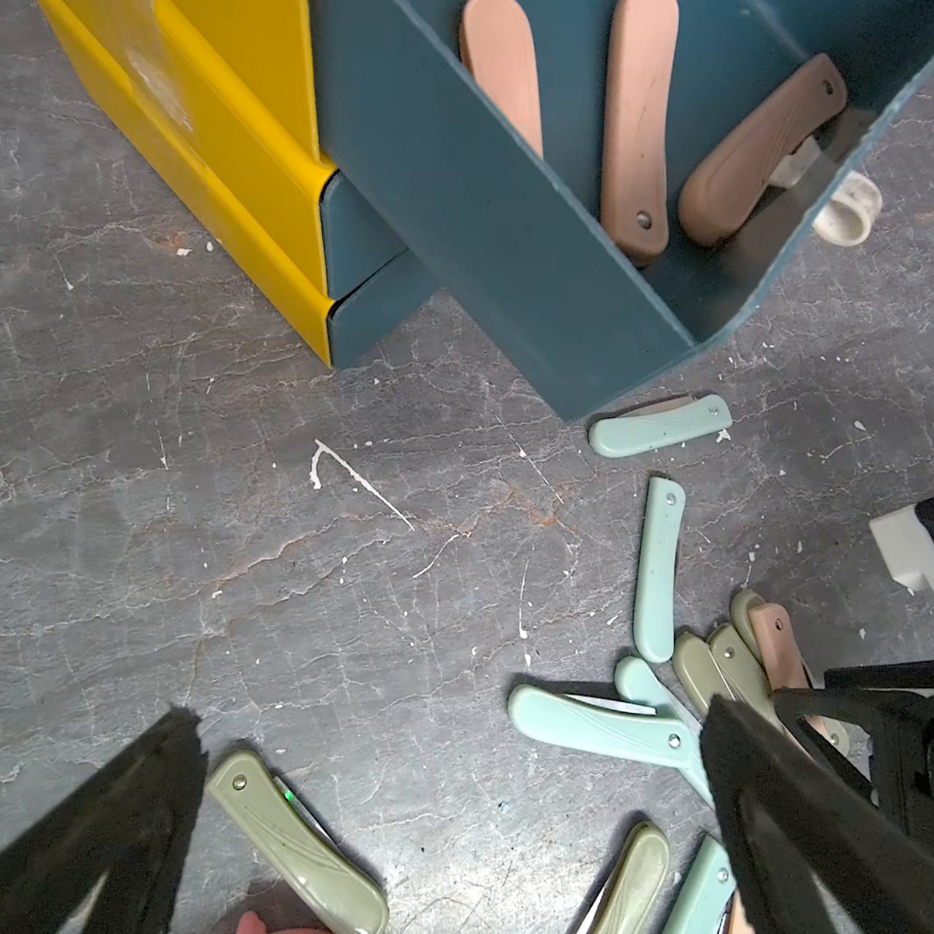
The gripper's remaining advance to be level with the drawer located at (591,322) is 49 mm.
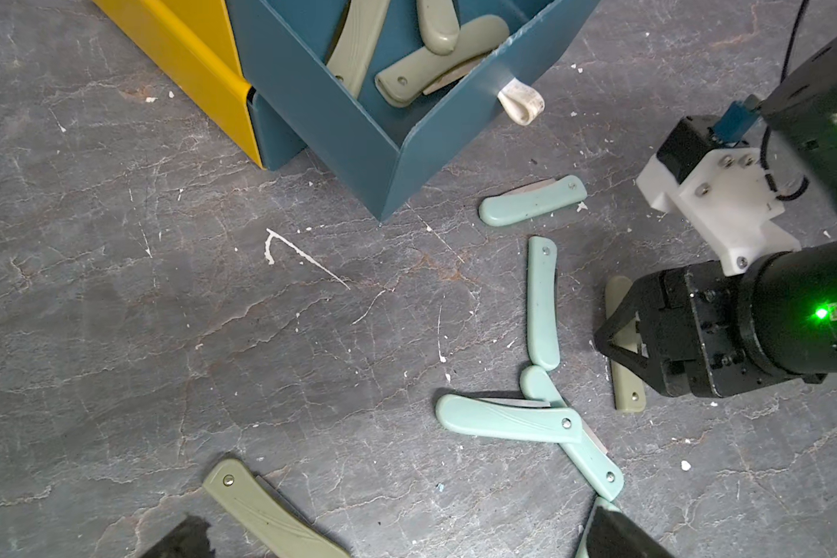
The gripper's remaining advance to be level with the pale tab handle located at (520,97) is 169 mm.
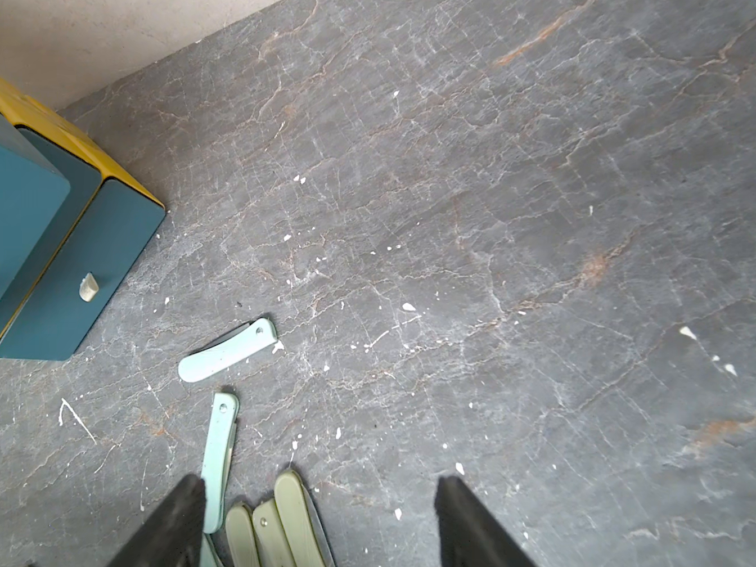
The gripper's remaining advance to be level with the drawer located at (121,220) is 277 mm.
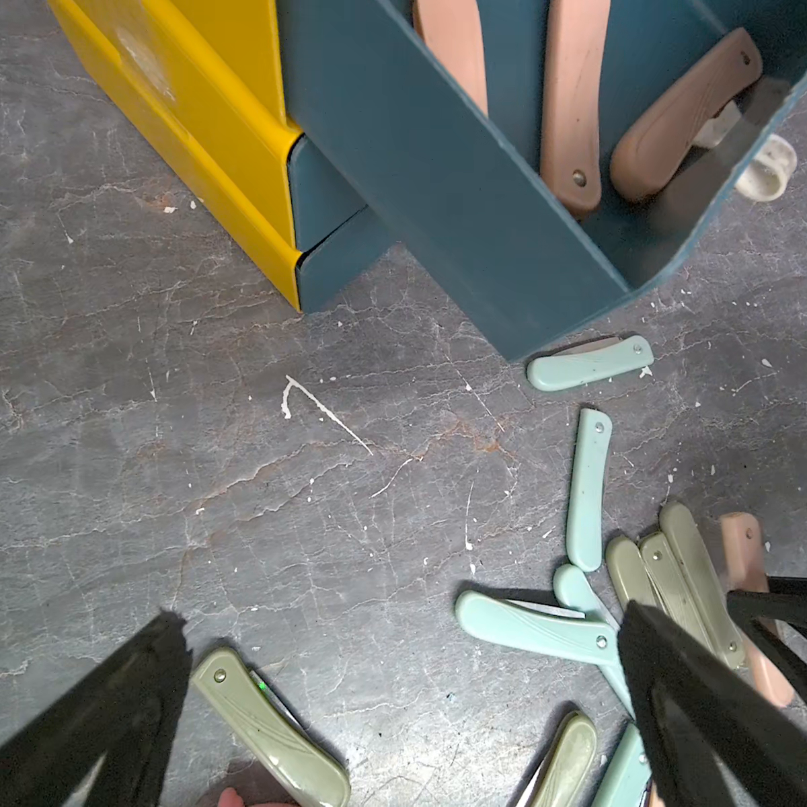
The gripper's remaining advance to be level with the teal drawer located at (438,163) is 56 mm.
